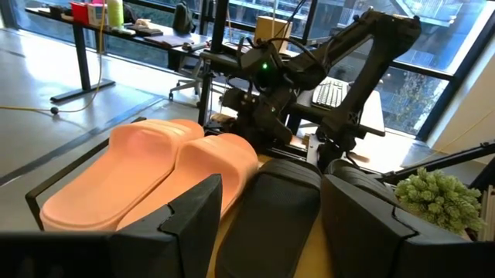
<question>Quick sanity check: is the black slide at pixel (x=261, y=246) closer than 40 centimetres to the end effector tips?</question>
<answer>yes</answer>
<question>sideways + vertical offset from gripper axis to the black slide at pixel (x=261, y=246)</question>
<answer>right 0.1 centimetres, then down 12.7 centimetres</answer>
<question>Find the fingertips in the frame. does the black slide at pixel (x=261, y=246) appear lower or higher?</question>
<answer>lower</answer>
